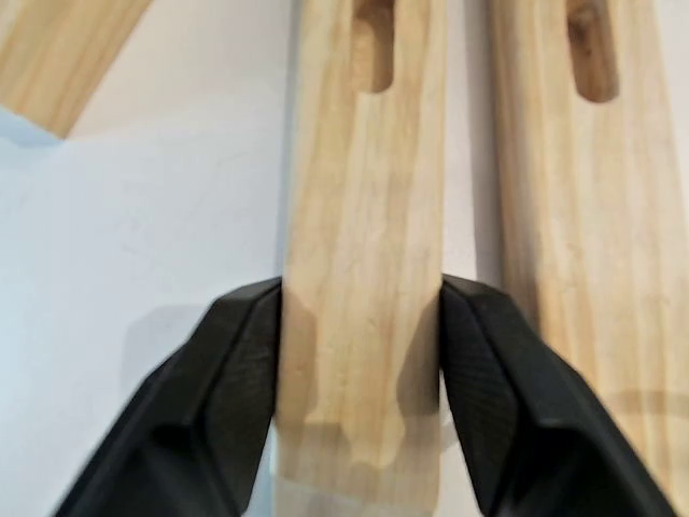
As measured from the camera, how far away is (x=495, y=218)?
0.352ft

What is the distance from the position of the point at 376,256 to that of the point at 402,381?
0.106 ft

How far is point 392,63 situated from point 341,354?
0.284 ft

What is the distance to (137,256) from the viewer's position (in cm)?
10.9

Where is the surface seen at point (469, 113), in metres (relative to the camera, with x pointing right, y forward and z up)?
(0.040, 0.110, 0.054)

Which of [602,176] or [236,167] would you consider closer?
[602,176]

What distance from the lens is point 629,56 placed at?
91 mm

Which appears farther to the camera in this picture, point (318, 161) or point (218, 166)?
point (218, 166)

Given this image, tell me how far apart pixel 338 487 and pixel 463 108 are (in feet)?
0.389

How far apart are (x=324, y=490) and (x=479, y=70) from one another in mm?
135

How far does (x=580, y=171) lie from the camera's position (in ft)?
0.285

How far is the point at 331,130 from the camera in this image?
9.1 centimetres

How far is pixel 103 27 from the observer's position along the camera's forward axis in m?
0.113

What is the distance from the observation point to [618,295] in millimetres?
83

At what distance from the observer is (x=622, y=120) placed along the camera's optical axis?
8.9 centimetres

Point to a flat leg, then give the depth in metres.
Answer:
(360,195), 0.089 metres

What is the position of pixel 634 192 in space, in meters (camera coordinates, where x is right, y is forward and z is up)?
(0.075, 0.086, 0.022)

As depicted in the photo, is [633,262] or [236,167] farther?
[236,167]
